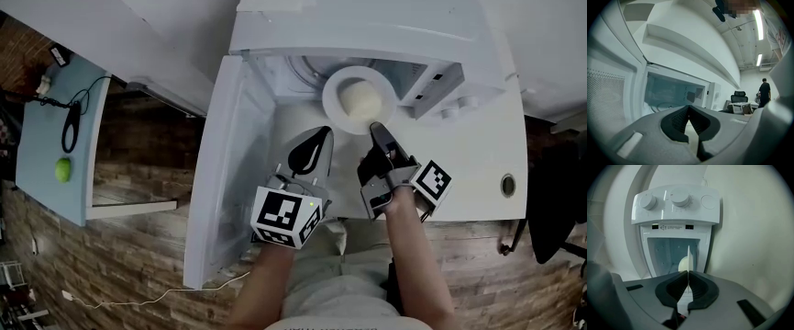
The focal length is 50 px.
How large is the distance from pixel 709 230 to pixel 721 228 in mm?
35

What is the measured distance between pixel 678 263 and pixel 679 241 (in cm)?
21.9

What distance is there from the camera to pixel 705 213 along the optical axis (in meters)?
0.10

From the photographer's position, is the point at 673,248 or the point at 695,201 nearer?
the point at 695,201

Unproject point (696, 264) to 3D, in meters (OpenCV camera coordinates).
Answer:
(0.023, 0.063, 0.184)

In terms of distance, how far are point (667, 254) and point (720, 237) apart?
381 mm

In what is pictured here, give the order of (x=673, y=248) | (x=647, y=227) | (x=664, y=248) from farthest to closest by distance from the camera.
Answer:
1. (x=673, y=248)
2. (x=664, y=248)
3. (x=647, y=227)

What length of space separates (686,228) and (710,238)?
101mm

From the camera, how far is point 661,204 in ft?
0.27

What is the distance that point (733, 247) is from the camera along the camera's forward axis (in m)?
0.09

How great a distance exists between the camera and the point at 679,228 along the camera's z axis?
0.13m

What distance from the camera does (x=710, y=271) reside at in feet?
0.57

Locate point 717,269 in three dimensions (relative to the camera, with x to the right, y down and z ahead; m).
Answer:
(0.081, 0.069, 0.137)

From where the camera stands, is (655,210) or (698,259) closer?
(655,210)

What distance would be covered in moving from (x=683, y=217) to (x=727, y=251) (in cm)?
12.6

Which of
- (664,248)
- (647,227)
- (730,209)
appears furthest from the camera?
(664,248)

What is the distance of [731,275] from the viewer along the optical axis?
0.265ft

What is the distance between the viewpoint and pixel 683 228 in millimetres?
134

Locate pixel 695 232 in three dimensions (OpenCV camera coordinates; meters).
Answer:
(0.014, -0.043, 0.140)

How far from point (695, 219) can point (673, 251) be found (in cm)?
38.9

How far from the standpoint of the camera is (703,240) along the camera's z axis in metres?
0.15

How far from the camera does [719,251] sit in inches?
5.14

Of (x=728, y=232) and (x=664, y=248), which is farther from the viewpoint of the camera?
(x=664, y=248)
